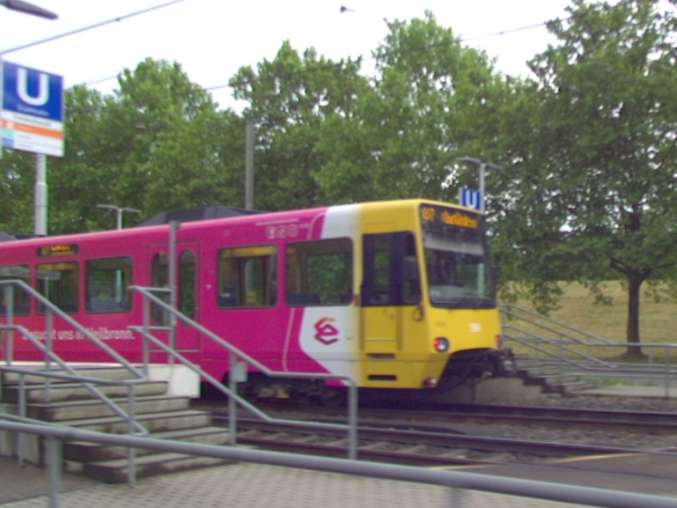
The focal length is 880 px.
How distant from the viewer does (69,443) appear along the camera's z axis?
27.2ft

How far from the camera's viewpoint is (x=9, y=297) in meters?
9.38

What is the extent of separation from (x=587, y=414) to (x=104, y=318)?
33.1 ft

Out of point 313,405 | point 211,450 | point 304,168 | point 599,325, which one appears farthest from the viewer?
point 599,325

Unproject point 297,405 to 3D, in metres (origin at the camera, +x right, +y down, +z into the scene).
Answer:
(-0.71, 2.65, 15.80)

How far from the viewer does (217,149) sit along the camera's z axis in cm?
4869

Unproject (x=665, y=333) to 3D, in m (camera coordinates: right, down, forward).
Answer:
(18.42, 4.27, 47.71)

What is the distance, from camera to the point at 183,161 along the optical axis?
45178 millimetres

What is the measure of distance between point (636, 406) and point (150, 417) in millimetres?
8743

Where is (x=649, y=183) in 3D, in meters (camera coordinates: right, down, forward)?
(12.88, -2.88, 35.56)

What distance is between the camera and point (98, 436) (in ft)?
24.9

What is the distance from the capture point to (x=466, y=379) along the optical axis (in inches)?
607

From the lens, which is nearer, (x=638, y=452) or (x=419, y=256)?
(x=638, y=452)

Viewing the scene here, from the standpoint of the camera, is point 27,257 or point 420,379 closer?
point 420,379

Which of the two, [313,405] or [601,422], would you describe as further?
[313,405]

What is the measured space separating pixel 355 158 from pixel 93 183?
1697 cm

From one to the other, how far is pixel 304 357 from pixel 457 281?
3155 millimetres

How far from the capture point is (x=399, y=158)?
123 feet

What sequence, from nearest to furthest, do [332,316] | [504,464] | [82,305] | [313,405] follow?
[504,464], [332,316], [313,405], [82,305]

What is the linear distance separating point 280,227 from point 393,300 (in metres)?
2.74

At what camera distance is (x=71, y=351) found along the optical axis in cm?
1910

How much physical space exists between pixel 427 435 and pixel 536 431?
1.66 m

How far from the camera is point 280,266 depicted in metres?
15.7
